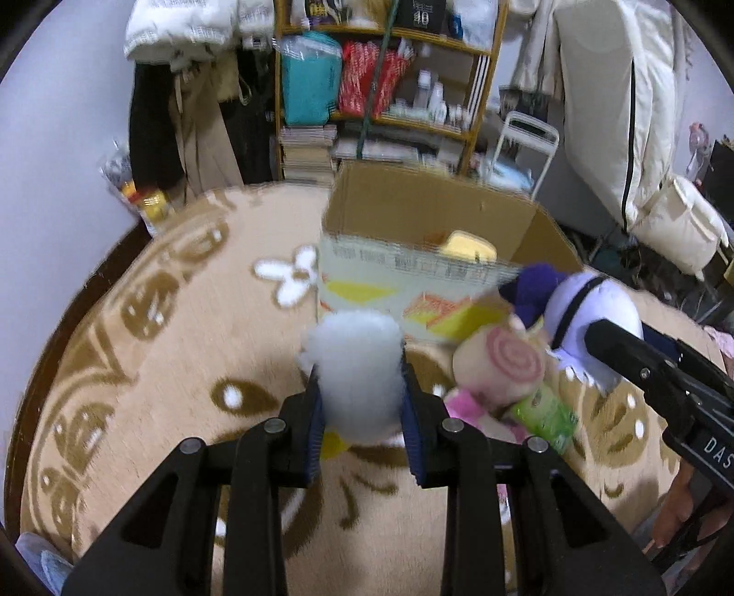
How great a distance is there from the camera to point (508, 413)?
21.7 cm

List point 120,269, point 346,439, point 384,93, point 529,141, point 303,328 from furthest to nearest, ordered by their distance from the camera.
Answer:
point 120,269 → point 384,93 → point 529,141 → point 303,328 → point 346,439

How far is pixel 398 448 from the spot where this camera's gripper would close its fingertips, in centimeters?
12.3

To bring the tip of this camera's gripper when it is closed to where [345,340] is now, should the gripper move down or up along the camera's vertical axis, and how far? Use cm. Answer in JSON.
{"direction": "up", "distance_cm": 1.9}

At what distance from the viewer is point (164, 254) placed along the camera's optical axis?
340mm

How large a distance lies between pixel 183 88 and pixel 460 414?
103.3 cm

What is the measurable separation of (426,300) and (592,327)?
5.28 inches

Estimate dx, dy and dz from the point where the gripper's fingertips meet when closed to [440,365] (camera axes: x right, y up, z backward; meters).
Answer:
(0.074, -0.029, -0.129)

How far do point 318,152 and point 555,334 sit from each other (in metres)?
0.972

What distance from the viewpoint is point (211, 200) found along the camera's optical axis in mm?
435

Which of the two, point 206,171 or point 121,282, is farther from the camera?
point 206,171

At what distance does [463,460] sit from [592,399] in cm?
32.2

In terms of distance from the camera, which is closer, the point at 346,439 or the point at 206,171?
the point at 346,439

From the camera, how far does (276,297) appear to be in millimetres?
288

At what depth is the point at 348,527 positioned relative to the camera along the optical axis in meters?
0.166

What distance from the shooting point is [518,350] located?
0.720 feet

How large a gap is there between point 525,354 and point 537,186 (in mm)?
801

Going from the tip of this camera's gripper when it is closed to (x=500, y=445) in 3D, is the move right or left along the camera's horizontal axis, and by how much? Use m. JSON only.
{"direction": "right", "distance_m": 0.041}

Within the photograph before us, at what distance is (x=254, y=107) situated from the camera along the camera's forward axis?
83.2 cm

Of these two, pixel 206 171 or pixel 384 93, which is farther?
pixel 206 171

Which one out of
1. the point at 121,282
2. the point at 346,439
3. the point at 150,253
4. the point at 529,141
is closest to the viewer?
the point at 346,439

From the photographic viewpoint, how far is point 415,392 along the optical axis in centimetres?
9.8

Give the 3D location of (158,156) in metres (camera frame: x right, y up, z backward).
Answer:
(-0.662, 0.464, -0.649)

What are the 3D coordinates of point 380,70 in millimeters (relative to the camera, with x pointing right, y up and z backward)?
(50, 676, -633)

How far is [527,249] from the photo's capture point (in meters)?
0.314

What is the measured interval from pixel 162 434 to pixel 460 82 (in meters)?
1.298

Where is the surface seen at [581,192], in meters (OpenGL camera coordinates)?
(1.112, 0.544, -1.042)
